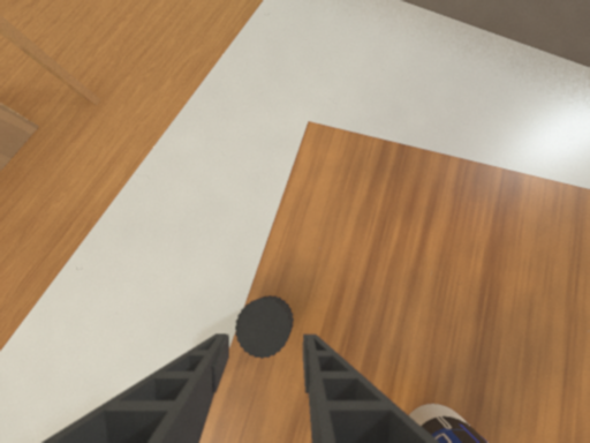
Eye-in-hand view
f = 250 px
camera to the point at x=469, y=410 distance pls
In millimeters, please. Reply in plain English. The point at x=469, y=410 sits about 162 millimetres away.
Give the depth of the cap at x=264, y=327 relative to the camera. In millimeters, please. Reply in plain English. 154 millimetres or so.
I want to know how far the point at x=367, y=68 is from the camera. In millimeters, please. Reply in plain English. Depth: 226 millimetres.
How far off is the point at x=241, y=306 from whoever took this picture in millimeters? Reply in plain English. 186 millimetres or so.
How far is the point at x=277, y=202 from me, looking through this camera in millimeters? Reply in plain English. It's roughly 203 millimetres from the lens.
